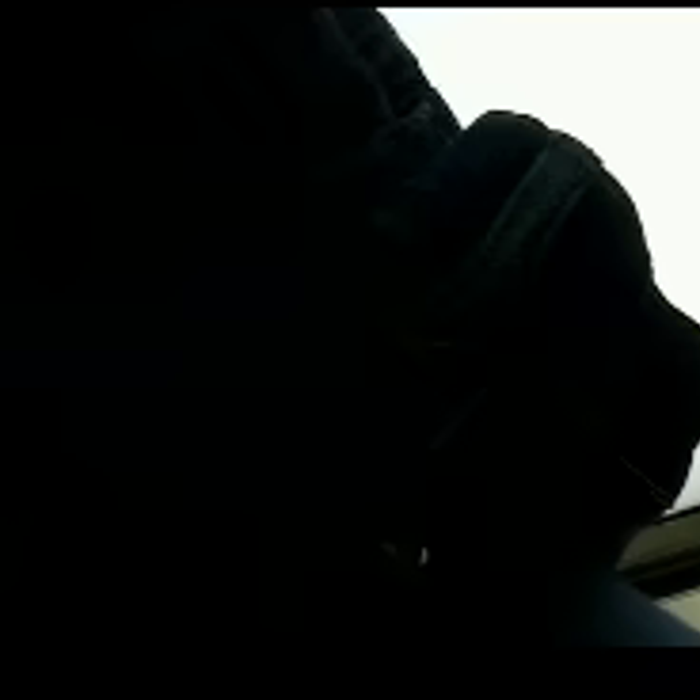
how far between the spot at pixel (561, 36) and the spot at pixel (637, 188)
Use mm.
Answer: 51 mm.
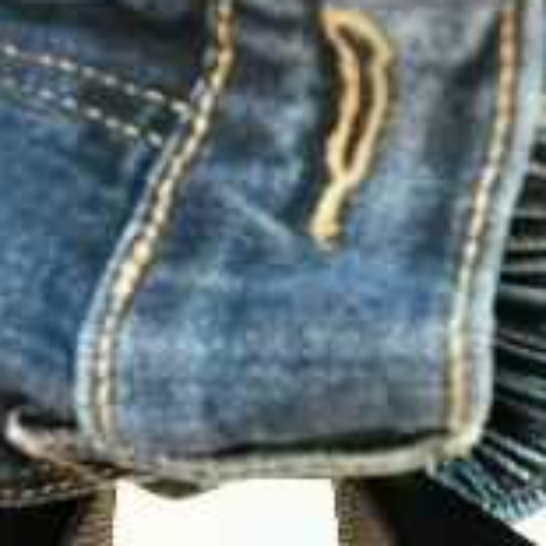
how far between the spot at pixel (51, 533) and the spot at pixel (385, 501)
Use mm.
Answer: 51 mm.
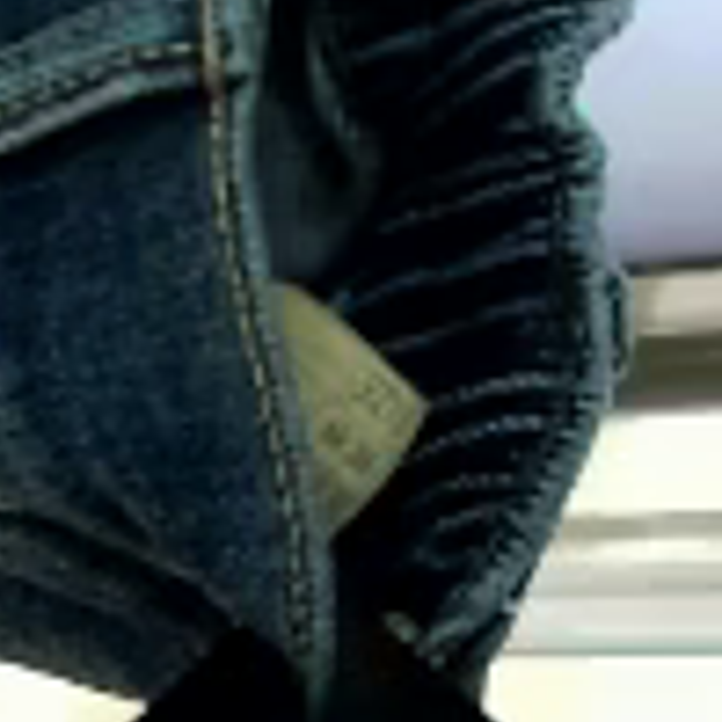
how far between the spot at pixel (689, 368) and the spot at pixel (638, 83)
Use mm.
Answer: 59 mm.
